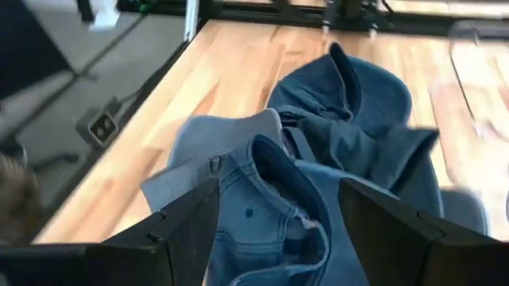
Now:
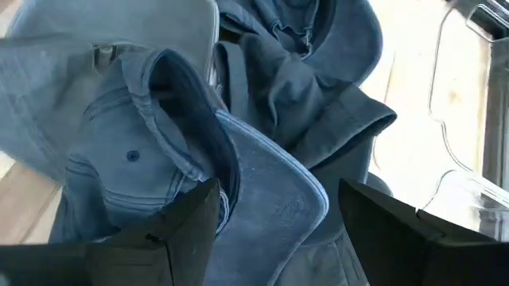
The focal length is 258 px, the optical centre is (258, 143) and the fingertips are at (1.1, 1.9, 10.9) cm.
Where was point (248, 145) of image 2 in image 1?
[323, 179]
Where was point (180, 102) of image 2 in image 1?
[271, 168]
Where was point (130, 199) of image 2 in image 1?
[253, 246]
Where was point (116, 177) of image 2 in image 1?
[241, 231]
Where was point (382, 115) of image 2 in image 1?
[425, 135]
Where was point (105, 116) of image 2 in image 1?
[228, 191]
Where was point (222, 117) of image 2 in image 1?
[299, 164]
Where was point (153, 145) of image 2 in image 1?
[259, 202]
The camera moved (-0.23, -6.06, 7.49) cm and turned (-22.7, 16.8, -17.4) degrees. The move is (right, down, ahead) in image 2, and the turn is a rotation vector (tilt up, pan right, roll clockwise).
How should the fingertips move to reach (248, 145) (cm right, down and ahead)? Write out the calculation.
Same point in image 1: (323, 179)
Lens distortion: small
Corrected for the turn = (323, 179) rotated by (22.7, -16.8, 17.4) degrees = (249, 83)
Shift in y = 83 − 145 = -62 px
Pixels from centre = 83 − 143 = -60 px
Depth = (focal length × move down − pixels from centre × move ahead) / shift = (258 × (-6.06) − (-60) × 7.49) / (-62) = (-1563.48 − (-449.4)) / (-62) = -1114.08 / (-62) = 18.0 cm
Right of the camera = (x − centre x) × depth / focal length = (248 − 258) × 18.0 / 258 = -0.7 cm
Down from the camera = (y − centre y) × depth / focal length = (145 − 143) × 18.0 / 258 = 0.1 cm
Offset = (right, down, depth) − fingertips = (-0.7, 0.1, 18.0) − (1.1, 1.9, 10.9) = (-1.8, -1.8, 7.1) cm
If I closed now, would that point be between the fingertips? no
